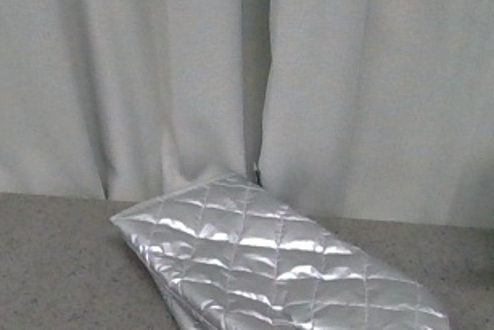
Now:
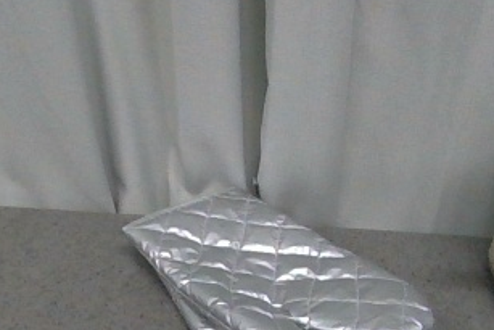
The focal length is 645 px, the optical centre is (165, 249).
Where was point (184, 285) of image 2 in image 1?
[175, 284]
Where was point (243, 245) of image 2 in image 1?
[242, 239]
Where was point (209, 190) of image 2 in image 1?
[206, 176]
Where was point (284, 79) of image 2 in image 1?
[289, 56]
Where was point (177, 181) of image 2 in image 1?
[172, 165]
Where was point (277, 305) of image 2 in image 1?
[278, 307]
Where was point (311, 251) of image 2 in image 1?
[315, 247]
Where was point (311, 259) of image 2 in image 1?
[315, 256]
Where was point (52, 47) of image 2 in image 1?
[34, 18]
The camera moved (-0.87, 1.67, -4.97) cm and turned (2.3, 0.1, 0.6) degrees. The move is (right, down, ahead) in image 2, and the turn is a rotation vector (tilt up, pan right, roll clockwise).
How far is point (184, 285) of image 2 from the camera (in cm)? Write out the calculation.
In image 1: (175, 284)
Lens distortion: small
With the camera's turn undone = (175, 284) rotated by (-2.3, -0.1, -0.6) degrees = (174, 310)
Parallax in y = 310 - 285 = 25 px
Pixels from centre = 310 - 249 = 61 px
Depth = (focal length × move down - pixels from centre × move ahead) / parallax = (645 × 1.67 - 61 × (-4.97)) / 25 = (1077.15 - (-303.17)) / 25 = 1380.32 / 25 = 55.2 cm
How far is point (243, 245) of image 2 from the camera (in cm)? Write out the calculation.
In image 1: (242, 239)
Lens distortion: small
With the camera's turn undone = (242, 239) rotated by (-2.3, -0.1, -0.6) degrees = (241, 264)
Parallax in y = 264 - 245 = 19 px
Pixels from centre = 264 - 249 = 15 px
Depth = (focal length × move down - pixels from centre × move ahead) / parallax = (645 × 1.67 - 15 × (-4.97)) / 19 = (1077.15 - (-74.55)) / 19 = 1151.7 / 19 = 60.6 cm
